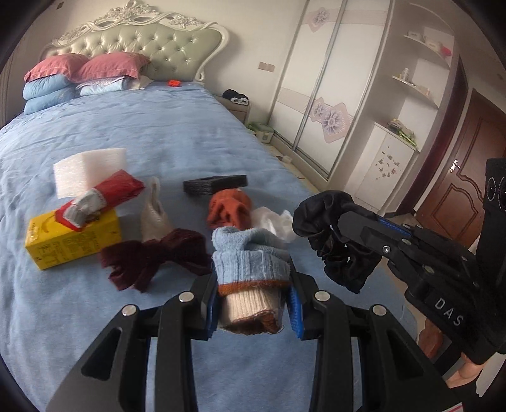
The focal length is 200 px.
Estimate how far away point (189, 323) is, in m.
0.065
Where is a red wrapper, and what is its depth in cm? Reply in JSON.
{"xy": [103, 198], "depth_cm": 14.1}
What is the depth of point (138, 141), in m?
0.368
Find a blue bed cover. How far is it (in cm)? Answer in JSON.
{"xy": [158, 132], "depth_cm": 42.9}
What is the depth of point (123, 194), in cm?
16.5
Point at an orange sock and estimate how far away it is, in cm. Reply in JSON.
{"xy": [230, 206], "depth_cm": 18.2}
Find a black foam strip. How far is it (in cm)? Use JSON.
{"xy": [214, 184], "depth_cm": 22.1}
